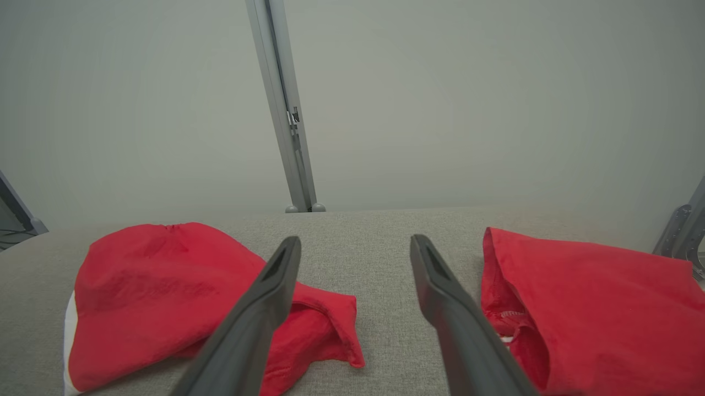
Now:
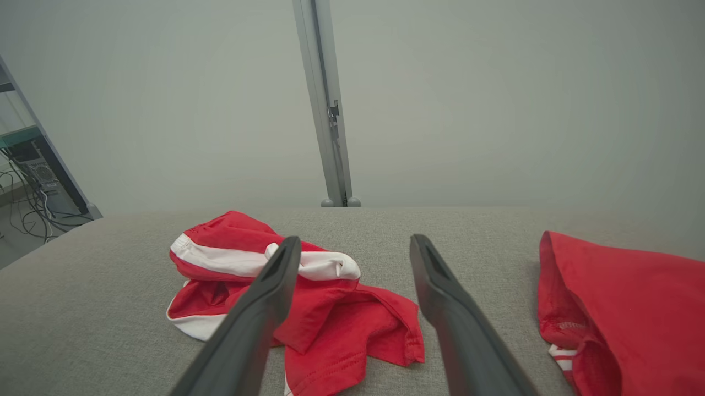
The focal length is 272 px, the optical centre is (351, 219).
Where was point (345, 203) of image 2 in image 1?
[309, 209]
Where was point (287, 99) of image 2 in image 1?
[246, 106]
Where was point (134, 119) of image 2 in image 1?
[81, 126]
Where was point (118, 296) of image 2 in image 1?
[60, 314]
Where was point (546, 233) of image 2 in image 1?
[488, 229]
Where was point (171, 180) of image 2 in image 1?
[124, 190]
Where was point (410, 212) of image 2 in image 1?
[369, 215]
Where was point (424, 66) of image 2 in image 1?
[380, 75]
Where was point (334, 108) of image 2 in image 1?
[294, 114]
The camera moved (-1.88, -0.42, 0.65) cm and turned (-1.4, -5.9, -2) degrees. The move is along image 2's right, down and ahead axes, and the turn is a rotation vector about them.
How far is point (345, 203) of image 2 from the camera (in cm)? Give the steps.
In image 1: (309, 209)
Lens distortion: small
Corrected for the turn = (309, 209) rotated by (1.4, 5.9, 2) degrees = (338, 202)
Disparity in x = 338 - 345 = -7 px, too small to triangulate
Estimated depth ~ 82.0 cm
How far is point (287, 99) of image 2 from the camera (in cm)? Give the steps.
In image 1: (246, 106)
Lens distortion: small
Corrected for the turn = (246, 106) rotated by (1.4, 5.9, 2) degrees = (280, 99)
Disparity in x = 280 - 287 = -7 px, too small to triangulate
Estimated depth ~ 66.5 cm
